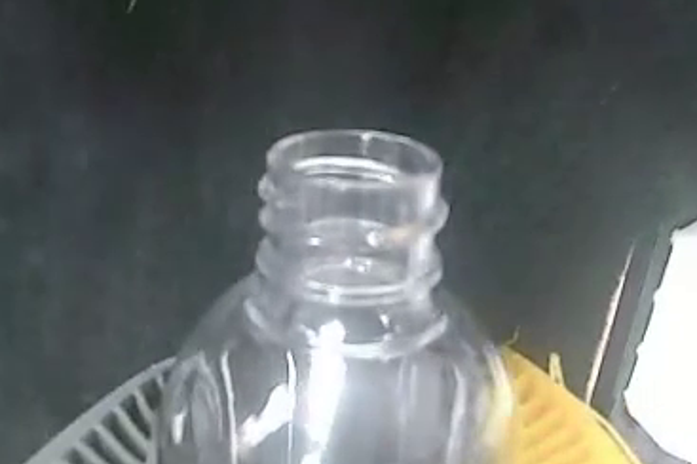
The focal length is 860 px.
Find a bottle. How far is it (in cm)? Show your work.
Position in the image: (335, 430)
Edge pixels: (162, 425), (509, 425)
Size in the image = 509 - 162 = 347 px
True size ≈ 4.3 cm
Distance = focal length · true size / size in the image = 860 · 4.3 / 347 = 10.7 cm
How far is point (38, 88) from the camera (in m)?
0.144
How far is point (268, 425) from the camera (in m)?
0.101
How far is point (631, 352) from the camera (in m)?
0.199
